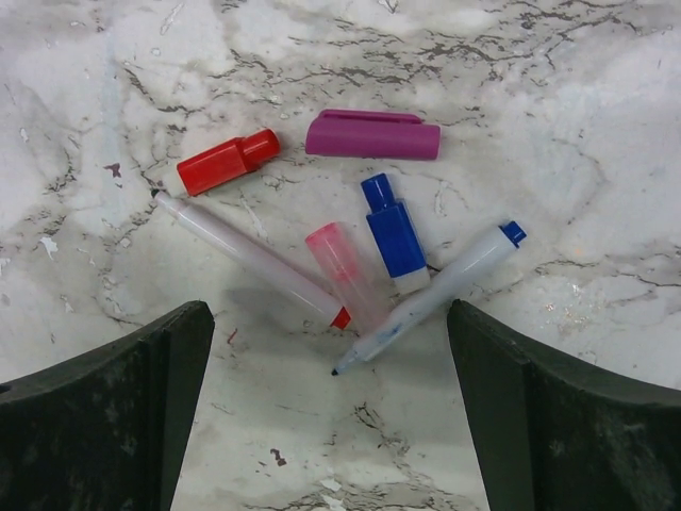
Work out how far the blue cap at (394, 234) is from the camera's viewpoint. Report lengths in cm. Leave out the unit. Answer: 13.9
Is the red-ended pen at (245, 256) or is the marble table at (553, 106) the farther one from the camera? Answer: red-ended pen
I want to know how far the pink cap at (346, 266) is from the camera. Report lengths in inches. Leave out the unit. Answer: 5.9
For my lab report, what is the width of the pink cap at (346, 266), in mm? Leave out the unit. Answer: 15
